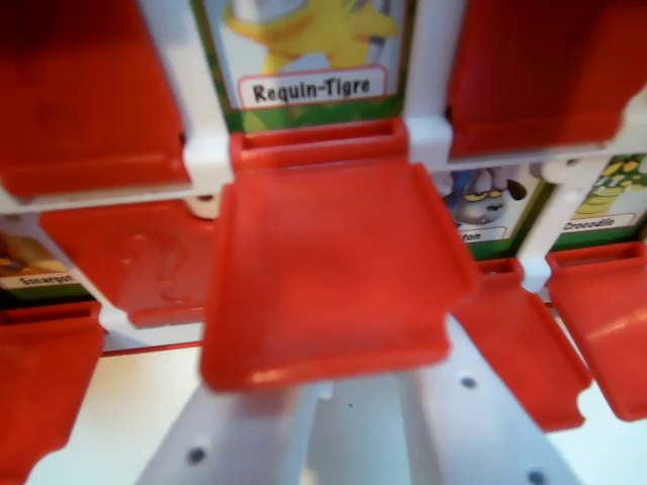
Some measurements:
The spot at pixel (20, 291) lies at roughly 8.0 cm from the camera.
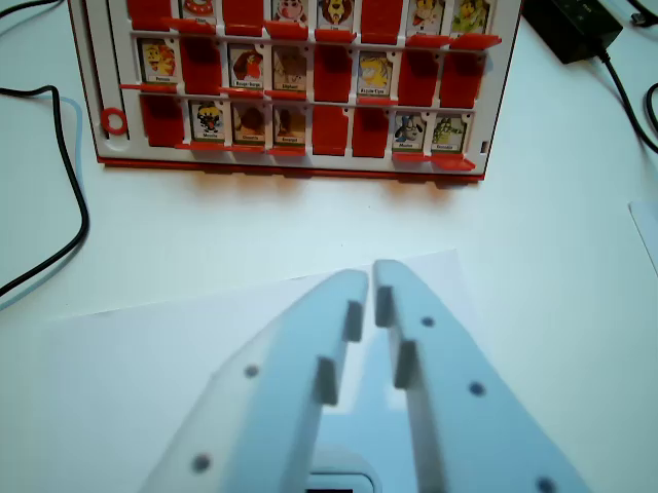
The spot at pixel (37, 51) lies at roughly 34.1 cm from the camera.
